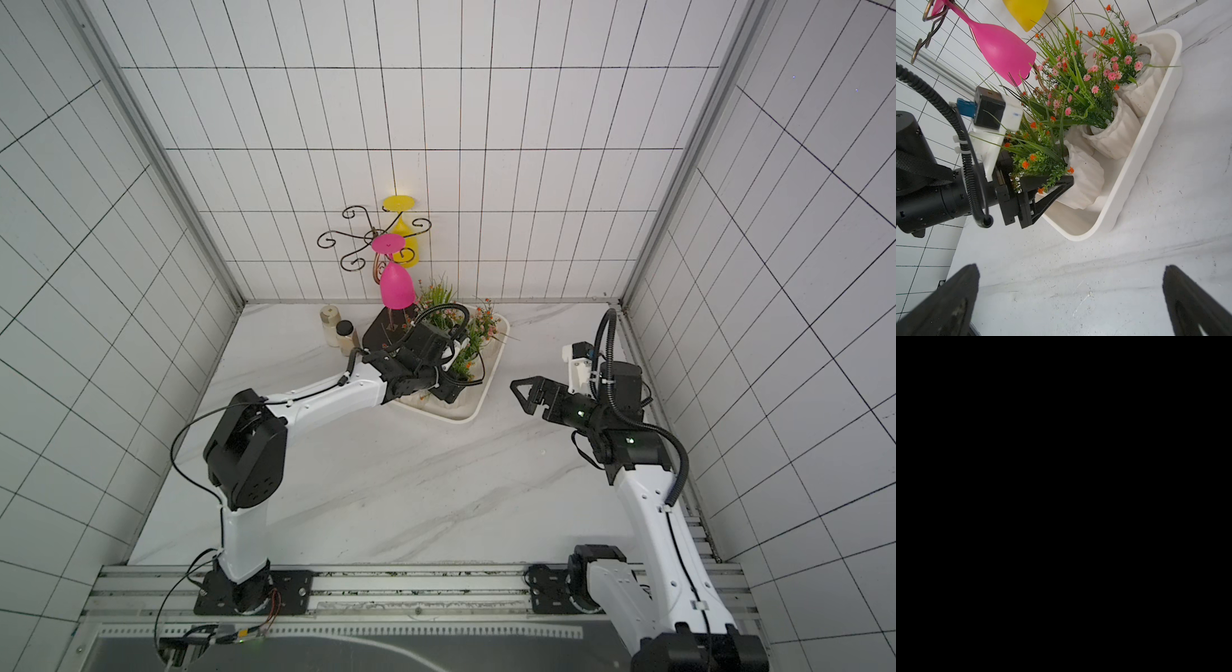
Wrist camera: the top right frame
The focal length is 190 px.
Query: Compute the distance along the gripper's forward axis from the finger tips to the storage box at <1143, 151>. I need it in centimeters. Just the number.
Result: 21.0
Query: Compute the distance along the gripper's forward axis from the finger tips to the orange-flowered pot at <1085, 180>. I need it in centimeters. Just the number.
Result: 19.7
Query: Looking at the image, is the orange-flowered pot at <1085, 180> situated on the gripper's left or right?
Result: right
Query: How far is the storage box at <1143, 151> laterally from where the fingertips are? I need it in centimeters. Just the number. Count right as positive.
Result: +11.2
